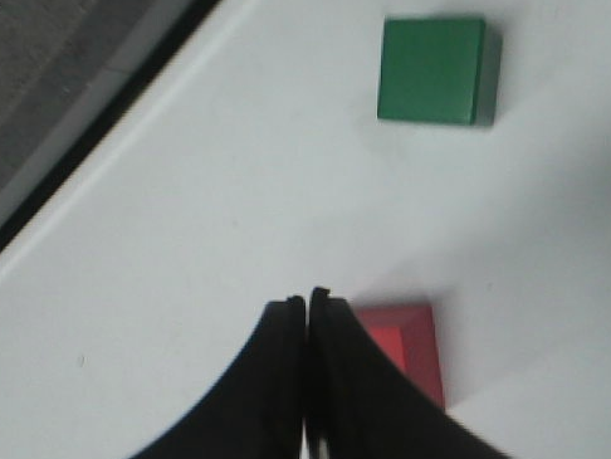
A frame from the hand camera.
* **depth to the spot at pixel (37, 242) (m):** 0.498
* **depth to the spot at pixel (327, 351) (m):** 0.092
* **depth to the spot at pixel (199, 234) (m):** 0.424
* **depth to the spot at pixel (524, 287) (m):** 0.325
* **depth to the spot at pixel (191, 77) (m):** 0.411
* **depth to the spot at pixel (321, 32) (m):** 0.364
